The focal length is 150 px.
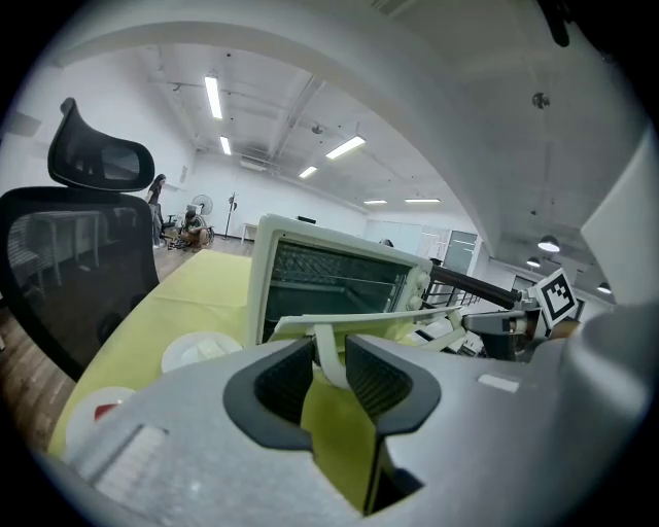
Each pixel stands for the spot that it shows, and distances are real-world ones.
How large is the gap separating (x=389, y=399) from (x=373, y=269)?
1.002ft

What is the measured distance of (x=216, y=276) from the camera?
0.55 meters

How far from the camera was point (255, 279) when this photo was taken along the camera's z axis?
0.21 meters

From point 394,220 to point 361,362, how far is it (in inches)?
248.63

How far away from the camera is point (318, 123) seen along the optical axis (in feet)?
9.43

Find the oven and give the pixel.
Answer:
(330, 273)

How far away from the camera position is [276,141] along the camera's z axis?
3.64 metres

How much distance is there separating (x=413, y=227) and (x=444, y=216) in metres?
1.15

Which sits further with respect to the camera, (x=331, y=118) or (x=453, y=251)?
(x=453, y=251)

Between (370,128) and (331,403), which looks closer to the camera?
(331,403)

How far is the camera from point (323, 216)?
19.754 ft

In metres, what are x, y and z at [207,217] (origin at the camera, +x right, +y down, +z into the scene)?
(-3.951, -1.391, 4.256)

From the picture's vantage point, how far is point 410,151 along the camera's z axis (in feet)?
9.68

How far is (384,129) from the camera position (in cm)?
255.9

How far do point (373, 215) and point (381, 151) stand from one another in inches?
113.80

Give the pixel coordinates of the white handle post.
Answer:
(326, 352)

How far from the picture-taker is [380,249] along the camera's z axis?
11.39 inches

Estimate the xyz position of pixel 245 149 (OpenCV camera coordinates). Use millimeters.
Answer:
(-2685, -3601, 4084)

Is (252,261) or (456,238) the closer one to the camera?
(252,261)
